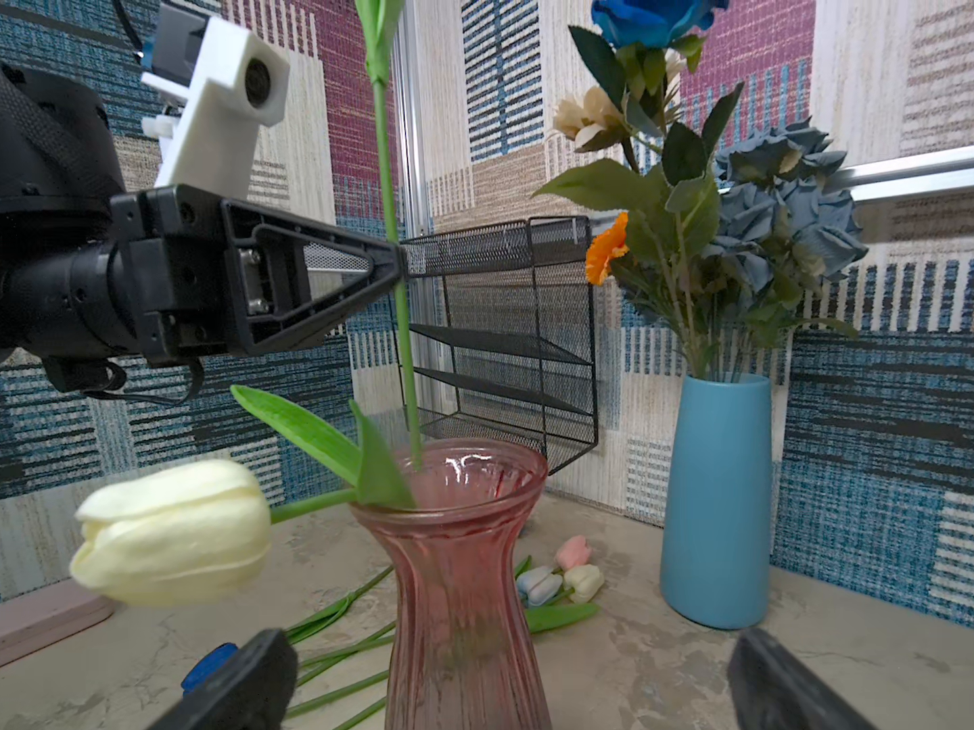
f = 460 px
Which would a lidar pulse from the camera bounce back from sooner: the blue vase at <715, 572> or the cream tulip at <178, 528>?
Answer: the cream tulip
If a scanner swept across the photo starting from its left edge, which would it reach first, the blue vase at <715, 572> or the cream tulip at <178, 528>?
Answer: the cream tulip
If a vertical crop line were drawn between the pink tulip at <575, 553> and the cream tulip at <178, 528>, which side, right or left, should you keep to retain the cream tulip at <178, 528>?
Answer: left
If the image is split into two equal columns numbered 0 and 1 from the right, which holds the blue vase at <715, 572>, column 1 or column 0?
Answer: column 0
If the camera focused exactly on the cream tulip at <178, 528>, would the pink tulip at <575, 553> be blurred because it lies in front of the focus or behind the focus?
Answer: behind the focus
